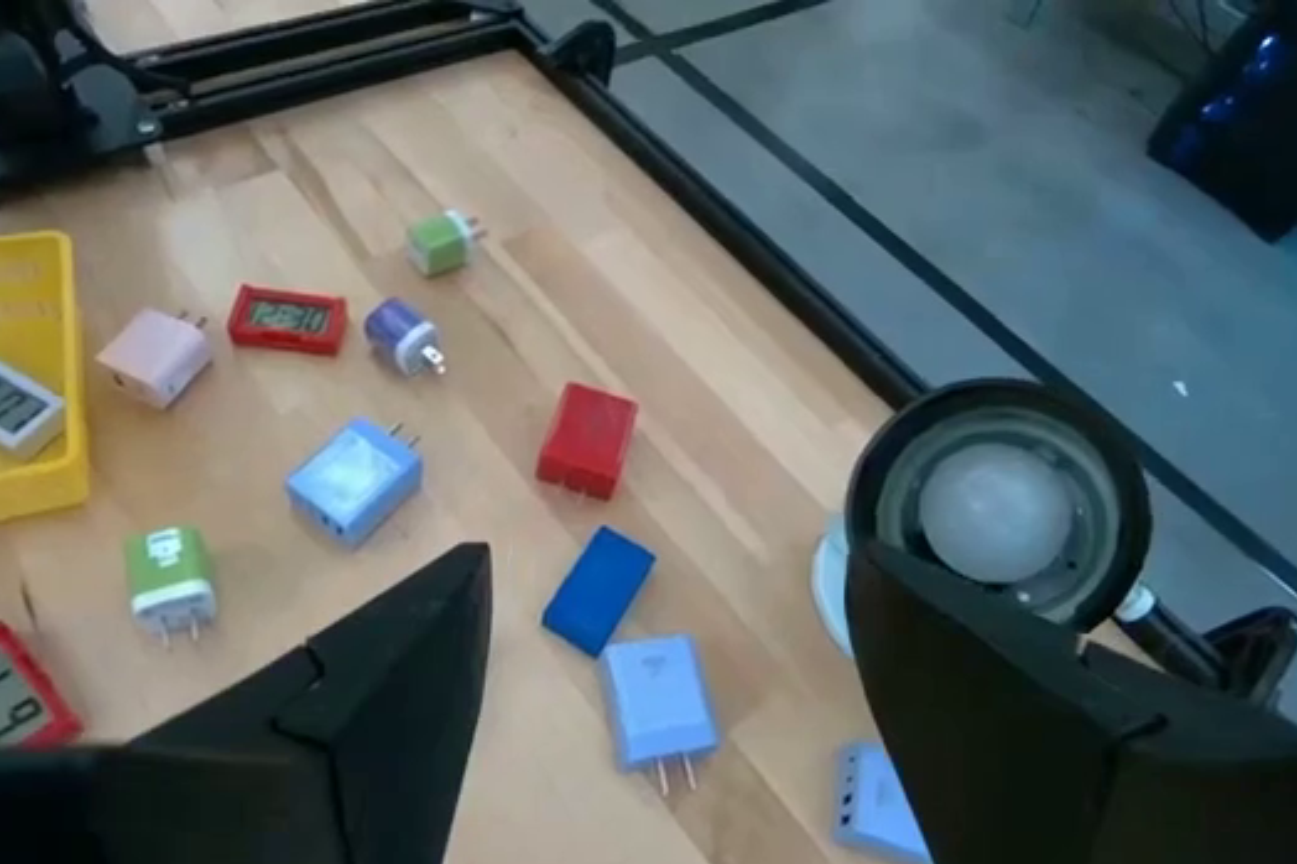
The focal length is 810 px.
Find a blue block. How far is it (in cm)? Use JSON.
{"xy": [600, 590], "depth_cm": 41.6}
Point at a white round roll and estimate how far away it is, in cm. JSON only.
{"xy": [1003, 506], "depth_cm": 32.7}
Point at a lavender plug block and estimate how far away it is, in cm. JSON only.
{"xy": [657, 694], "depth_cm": 38.1}
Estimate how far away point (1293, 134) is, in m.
2.170
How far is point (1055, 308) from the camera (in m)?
1.964
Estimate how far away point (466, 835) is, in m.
0.358
